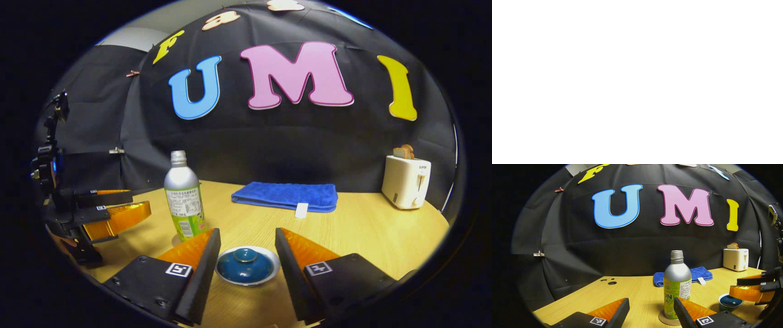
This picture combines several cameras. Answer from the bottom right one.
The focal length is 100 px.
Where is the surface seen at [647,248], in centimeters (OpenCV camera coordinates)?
(5.3, 1.2, 50.4)

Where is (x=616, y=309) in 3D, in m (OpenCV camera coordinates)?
(-0.031, 0.090, 0.094)

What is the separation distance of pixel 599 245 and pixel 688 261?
540 millimetres

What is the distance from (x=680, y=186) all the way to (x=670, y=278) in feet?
1.958

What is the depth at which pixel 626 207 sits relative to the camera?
1.537 feet

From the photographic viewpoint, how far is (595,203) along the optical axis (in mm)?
488

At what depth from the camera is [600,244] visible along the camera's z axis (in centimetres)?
52.5

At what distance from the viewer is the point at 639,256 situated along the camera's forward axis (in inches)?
20.38

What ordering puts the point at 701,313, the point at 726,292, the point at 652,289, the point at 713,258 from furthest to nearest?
the point at 713,258 → the point at 652,289 → the point at 726,292 → the point at 701,313

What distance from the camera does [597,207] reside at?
48.6cm

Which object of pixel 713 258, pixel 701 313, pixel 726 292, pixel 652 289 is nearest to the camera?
pixel 701 313

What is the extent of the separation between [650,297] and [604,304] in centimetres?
17.6

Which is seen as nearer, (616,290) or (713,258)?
(616,290)

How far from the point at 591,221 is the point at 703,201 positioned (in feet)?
2.244

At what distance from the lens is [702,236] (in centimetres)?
45.9

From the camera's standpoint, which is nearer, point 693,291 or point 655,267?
point 693,291

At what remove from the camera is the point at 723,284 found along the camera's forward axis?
0.814 ft

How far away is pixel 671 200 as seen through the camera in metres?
0.437

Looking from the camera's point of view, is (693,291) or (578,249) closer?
(693,291)

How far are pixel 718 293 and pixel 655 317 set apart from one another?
0.253 metres

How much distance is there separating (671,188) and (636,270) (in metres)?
0.594

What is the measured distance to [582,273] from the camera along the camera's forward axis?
0.555 m

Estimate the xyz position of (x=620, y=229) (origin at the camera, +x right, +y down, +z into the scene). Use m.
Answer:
(-0.095, -0.103, 0.495)
